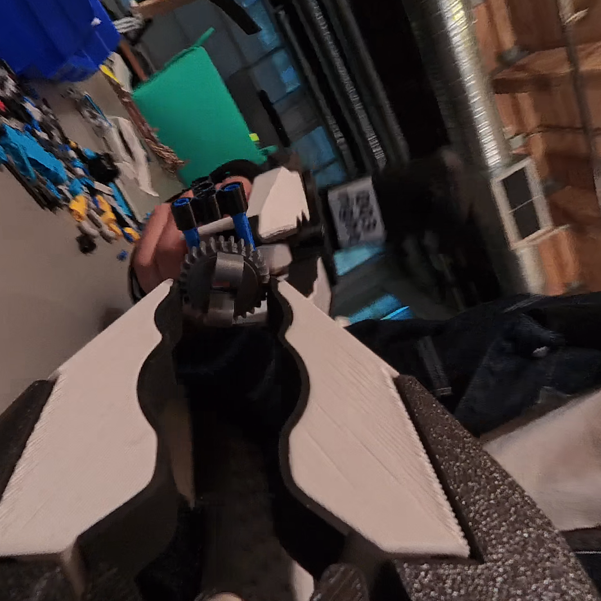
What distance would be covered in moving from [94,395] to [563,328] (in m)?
0.407

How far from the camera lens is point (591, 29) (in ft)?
11.741

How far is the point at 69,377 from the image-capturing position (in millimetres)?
86

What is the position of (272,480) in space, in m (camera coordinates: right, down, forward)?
(-0.028, 0.164, 0.398)

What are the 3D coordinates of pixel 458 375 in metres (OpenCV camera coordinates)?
(0.132, 0.068, 0.417)

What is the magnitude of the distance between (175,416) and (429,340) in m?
0.249

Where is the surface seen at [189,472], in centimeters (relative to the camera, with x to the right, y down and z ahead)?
(-7.8, 12.1, 29.8)

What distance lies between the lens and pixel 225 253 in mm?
134

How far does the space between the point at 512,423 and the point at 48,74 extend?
516 millimetres

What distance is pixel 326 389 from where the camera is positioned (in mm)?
91

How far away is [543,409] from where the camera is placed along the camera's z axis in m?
0.380

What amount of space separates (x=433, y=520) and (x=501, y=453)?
339mm

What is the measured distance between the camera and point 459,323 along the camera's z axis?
0.460 meters

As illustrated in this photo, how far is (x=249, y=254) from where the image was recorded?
0.138 metres

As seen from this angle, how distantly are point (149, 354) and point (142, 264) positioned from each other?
0.610 feet

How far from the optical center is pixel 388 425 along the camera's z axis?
8.5 cm

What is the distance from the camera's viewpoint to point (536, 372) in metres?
0.387
